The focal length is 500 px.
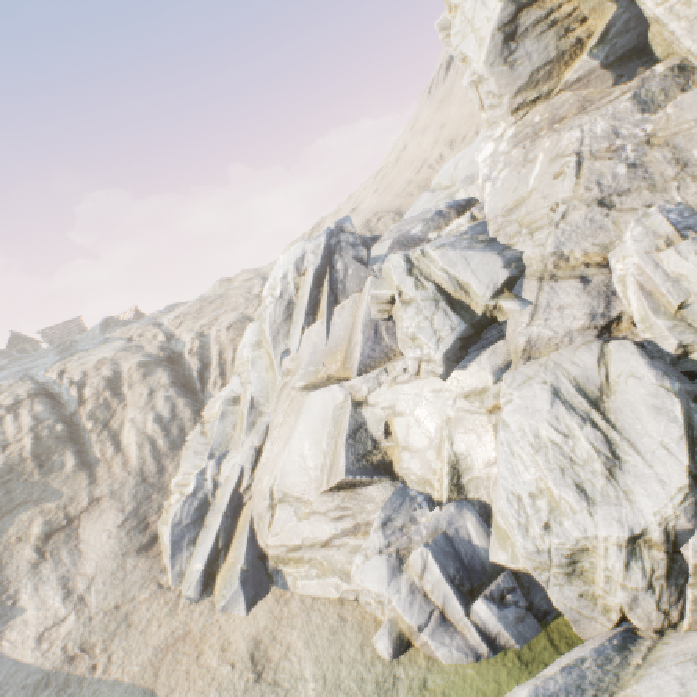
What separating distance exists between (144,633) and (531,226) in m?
18.6

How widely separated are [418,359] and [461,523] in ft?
18.4

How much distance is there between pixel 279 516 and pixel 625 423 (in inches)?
461

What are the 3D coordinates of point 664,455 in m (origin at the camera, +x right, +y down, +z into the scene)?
(6.58, 2.22, 9.97)

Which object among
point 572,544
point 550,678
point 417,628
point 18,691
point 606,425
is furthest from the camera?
point 18,691

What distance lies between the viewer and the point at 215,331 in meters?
36.4

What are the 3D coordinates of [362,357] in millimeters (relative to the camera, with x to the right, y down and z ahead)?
(572, 384, 18965)

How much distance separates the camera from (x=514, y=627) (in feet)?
36.5

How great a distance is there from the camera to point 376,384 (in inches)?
700

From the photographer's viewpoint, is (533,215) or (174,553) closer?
(533,215)

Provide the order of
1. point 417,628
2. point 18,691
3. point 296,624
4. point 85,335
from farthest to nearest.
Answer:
point 85,335
point 18,691
point 296,624
point 417,628

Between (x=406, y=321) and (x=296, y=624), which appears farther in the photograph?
(x=406, y=321)

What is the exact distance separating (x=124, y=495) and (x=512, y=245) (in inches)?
802

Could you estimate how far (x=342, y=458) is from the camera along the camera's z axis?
55.4 ft

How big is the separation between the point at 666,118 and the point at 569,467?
11.7 metres

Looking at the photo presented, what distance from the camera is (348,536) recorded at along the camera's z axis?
51.3ft

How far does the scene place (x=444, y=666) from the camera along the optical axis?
11.4 metres

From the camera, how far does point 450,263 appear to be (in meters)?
17.1

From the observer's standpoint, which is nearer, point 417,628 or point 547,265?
point 417,628

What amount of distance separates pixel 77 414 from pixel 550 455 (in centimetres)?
3041

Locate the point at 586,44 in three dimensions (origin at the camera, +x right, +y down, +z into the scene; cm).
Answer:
(897, -1138, 1864)

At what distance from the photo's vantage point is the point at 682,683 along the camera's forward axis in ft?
26.0

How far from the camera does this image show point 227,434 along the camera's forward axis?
23488mm
